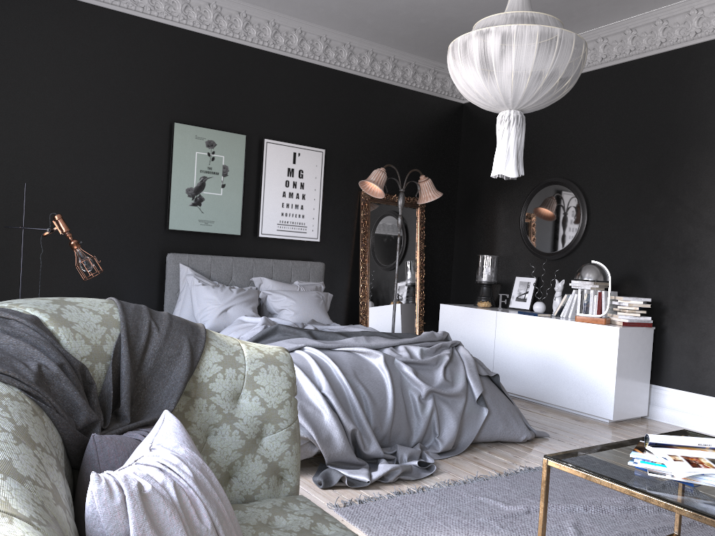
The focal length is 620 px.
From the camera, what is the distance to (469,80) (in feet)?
11.3

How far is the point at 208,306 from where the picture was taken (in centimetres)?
573

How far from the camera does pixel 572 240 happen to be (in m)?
6.71

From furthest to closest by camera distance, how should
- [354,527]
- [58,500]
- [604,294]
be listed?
[604,294] > [354,527] > [58,500]

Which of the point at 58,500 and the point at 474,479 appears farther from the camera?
the point at 474,479

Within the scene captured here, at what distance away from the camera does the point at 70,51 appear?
18.3 feet

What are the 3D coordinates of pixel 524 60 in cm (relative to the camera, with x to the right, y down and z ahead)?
(87, -115, 324)

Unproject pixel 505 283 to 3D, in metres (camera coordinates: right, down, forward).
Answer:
(1.80, 0.04, 7.53)

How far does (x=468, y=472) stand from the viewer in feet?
13.2

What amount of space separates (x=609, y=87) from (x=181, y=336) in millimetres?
5792

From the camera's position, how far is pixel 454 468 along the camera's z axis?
407 centimetres

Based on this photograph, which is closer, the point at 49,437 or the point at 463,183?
the point at 49,437

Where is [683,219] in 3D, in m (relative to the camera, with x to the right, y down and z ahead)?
(3.02, -0.57, 5.75)

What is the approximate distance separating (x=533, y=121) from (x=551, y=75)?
4.16 m

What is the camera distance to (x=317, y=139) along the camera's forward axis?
7.04 m

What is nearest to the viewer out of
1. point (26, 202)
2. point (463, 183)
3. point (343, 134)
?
point (26, 202)

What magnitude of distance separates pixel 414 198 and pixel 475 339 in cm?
199

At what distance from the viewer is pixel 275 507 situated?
213 cm

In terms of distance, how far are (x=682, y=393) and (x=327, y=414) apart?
12.1 ft

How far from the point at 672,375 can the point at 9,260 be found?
20.0 feet

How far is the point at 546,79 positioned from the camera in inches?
131

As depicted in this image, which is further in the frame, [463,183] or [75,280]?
[463,183]

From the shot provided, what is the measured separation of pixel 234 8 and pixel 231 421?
209 inches
